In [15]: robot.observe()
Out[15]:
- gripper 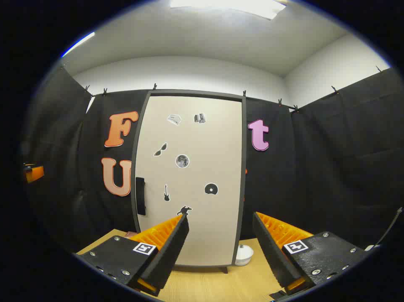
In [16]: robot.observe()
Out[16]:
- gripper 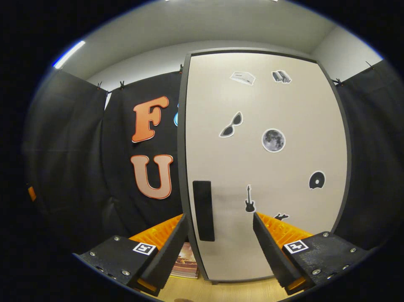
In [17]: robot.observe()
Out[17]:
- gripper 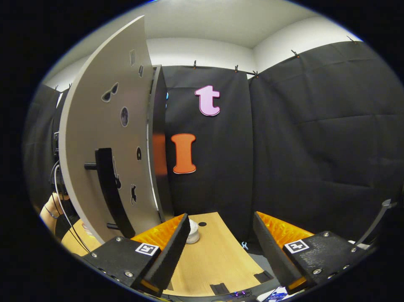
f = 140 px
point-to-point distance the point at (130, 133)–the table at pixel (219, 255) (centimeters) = 71.9
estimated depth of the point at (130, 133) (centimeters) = 30.6
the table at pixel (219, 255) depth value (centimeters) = 47.7
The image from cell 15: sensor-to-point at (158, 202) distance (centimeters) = 42.2
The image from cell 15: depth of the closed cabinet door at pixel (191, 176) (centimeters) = 44.0
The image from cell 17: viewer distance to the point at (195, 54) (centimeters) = 121.0
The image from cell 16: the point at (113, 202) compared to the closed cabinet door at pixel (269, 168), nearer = closed cabinet door at pixel (269, 168)
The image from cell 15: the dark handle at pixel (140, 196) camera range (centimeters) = 42.1
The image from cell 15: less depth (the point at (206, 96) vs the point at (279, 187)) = point at (206, 96)
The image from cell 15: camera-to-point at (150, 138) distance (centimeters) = 45.5
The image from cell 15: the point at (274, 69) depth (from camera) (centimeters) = 168.8
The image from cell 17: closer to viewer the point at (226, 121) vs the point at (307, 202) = point at (307, 202)
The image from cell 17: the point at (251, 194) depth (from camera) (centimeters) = 112.6
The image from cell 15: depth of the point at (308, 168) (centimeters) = 88.5
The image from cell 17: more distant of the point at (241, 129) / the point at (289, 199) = point at (241, 129)
